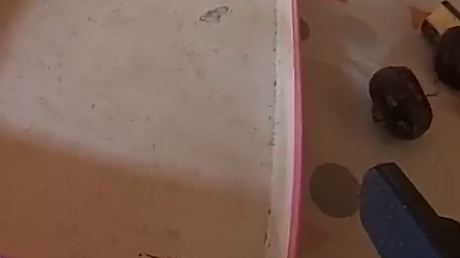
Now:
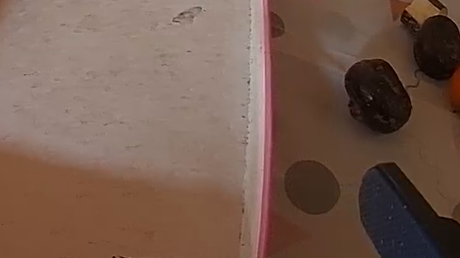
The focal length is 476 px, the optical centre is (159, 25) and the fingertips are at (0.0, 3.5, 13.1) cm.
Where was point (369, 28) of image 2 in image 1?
[391, 36]
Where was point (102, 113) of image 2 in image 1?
[127, 110]
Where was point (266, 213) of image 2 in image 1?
[296, 215]
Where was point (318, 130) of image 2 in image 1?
[340, 133]
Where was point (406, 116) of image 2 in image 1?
[427, 124]
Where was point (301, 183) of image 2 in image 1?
[325, 186]
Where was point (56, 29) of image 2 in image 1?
[82, 23]
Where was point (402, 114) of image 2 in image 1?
[424, 121]
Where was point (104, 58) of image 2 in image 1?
[130, 54]
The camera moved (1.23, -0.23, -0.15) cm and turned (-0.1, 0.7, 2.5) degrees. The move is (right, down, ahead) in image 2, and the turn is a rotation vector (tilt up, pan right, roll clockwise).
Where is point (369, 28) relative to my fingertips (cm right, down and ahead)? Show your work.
In image 1: (391, 36)
Lens distortion: too large to triangulate
Estimated depth ≈ 31.9 cm
Right of the camera ≈ 15.1 cm
Down from the camera ≈ 0.3 cm
From the fingertips = (right, down, depth) - fingertips = (15.1, 0.3, 31.9) - (0.0, 3.5, 13.1) = (15.1, -3.2, 18.8) cm
If I closed now, would that point be between the fingertips? no
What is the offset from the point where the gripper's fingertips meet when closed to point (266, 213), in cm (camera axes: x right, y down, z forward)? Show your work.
In image 1: (296, 215)
Lens distortion: too large to triangulate
Estimated depth ≈ 17.1 cm
Right of the camera ≈ 4.1 cm
Down from the camera ≈ 7.3 cm
From the fingertips = (right, down, depth) - fingertips = (4.1, 7.3, 17.1) - (0.0, 3.5, 13.1) = (4.1, 3.8, 4.0) cm
If I closed now, would that point be between the fingertips? no
